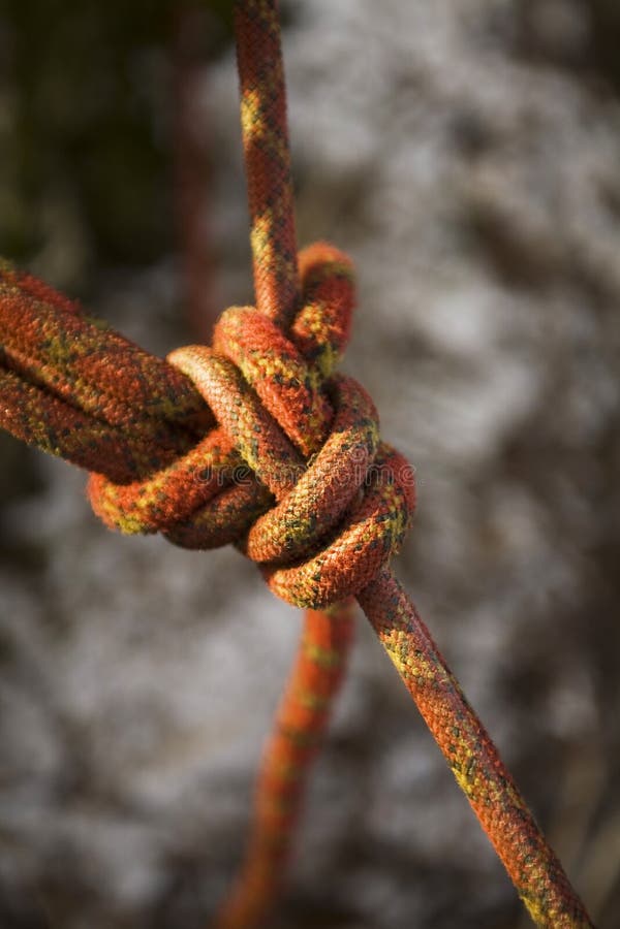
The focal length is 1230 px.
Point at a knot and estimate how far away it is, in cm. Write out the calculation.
Pixel: (281, 453)
Endpoints: (272, 589), (306, 249)
Apparent span = sqrt((306 - 272)**2 + (589 - 249)**2) = 342 px
Actual span ~ 7.3 cm
Distance from the camera = focal length * actual span / apparent span = 1230 * 7.3 / 342 = 26.3 cm
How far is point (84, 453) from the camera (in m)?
0.26
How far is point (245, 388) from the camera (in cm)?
26.1
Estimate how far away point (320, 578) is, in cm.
25.5
